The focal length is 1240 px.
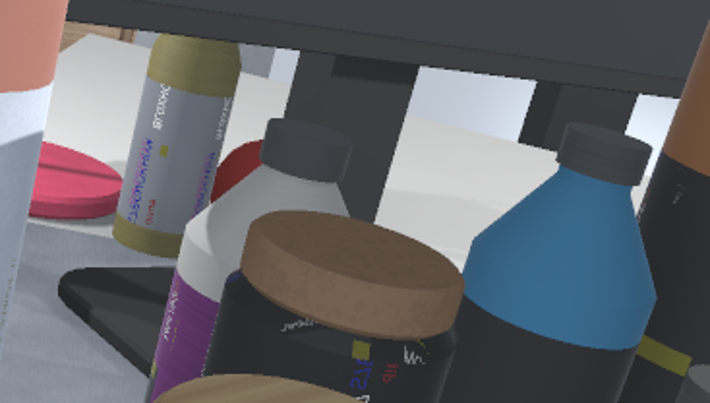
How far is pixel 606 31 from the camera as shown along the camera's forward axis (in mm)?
679

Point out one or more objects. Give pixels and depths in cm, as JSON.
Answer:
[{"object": "bottle", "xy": [544, 355], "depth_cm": 43.0}]

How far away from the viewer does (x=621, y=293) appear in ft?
1.412

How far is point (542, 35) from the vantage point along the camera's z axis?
647 millimetres

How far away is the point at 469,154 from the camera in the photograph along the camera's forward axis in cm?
123.9

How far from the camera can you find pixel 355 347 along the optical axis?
1.092 ft

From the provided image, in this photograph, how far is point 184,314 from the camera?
1.375ft

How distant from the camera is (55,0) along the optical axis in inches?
12.46
